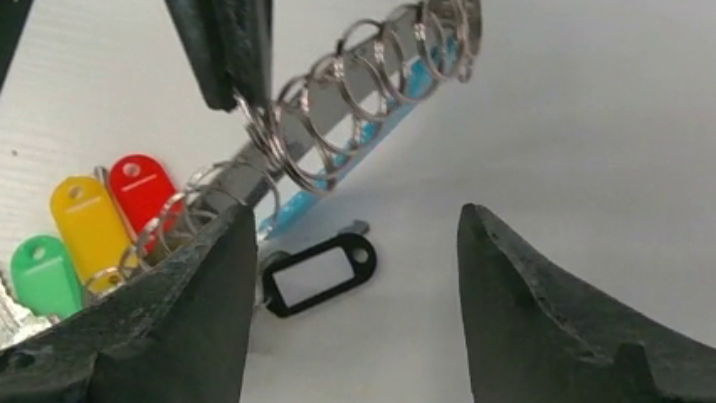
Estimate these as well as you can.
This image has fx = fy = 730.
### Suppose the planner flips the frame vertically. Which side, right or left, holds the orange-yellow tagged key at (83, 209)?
left

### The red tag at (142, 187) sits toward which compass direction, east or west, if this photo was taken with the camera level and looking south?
east

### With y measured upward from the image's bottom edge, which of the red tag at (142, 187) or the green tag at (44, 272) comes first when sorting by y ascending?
the green tag

